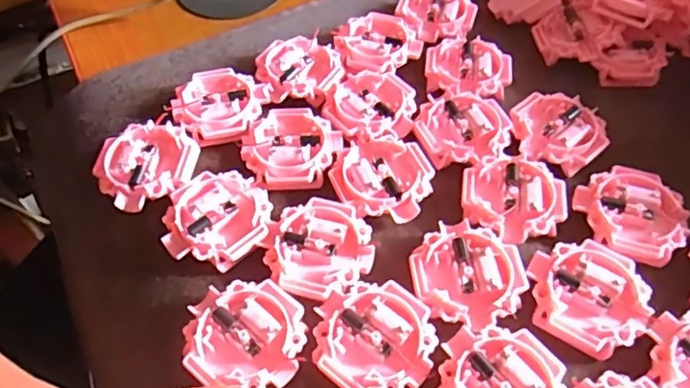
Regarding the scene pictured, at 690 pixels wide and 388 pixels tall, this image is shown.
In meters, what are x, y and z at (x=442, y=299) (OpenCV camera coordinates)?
(0.044, 0.048, 0.263)

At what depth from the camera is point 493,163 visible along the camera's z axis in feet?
1.02

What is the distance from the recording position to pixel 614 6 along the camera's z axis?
0.35m

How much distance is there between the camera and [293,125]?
1.089ft

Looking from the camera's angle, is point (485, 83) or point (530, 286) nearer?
point (530, 286)

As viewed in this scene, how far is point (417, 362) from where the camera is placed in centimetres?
25.1

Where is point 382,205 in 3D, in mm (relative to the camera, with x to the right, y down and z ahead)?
(19, 6, 294)

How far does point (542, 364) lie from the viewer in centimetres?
24.6

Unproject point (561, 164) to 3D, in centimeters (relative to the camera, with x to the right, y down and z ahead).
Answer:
(11.9, -1.6, 31.5)

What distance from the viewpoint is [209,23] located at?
410 millimetres

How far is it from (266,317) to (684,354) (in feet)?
0.60

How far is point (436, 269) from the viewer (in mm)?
279

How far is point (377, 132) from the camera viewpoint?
1.065 feet

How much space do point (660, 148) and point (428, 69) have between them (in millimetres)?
147

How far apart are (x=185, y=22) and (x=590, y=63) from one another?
0.910 ft

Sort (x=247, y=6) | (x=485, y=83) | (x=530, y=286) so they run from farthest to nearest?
1. (x=247, y=6)
2. (x=485, y=83)
3. (x=530, y=286)

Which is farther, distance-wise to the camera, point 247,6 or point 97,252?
point 247,6

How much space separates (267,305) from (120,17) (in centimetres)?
25.9

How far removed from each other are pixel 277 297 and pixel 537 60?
0.23 metres

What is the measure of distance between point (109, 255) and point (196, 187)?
61 mm

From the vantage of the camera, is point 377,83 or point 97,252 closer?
point 97,252

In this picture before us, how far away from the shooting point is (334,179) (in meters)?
0.31

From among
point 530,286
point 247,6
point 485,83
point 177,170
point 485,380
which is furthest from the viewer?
point 247,6
